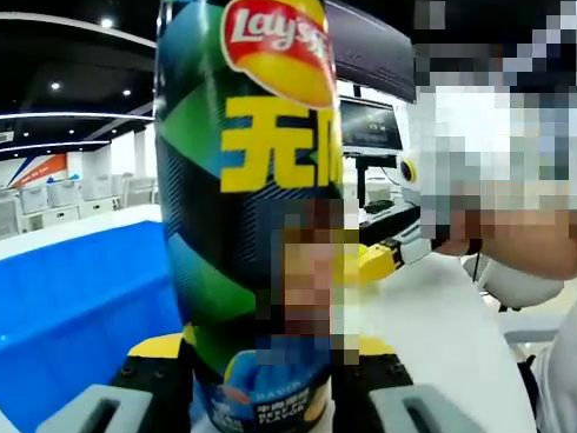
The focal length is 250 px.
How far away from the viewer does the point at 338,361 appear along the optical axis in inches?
3.22

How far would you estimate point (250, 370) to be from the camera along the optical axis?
6.9 cm

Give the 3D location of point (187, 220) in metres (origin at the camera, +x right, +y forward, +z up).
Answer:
(-0.026, 0.061, -0.001)

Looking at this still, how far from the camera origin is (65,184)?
1.555 metres

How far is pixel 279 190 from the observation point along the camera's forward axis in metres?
0.061

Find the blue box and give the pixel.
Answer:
[65,313]

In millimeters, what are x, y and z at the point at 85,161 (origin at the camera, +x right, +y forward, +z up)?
(-5188, 4701, 1449)

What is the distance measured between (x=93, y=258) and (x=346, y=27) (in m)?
1.004

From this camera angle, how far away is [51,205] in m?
1.444

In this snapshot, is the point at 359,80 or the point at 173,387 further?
the point at 359,80

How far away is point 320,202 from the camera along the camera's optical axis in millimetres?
67

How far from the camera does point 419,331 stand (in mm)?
164

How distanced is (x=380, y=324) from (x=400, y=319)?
0.066ft

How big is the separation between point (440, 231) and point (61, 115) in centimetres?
609.4

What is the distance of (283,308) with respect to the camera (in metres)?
0.066

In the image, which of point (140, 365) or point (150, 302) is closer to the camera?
point (140, 365)

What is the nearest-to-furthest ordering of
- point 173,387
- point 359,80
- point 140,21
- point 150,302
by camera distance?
1. point 173,387
2. point 150,302
3. point 359,80
4. point 140,21

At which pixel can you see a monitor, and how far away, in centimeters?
[369, 125], 92.2 centimeters

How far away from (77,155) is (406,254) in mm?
7173
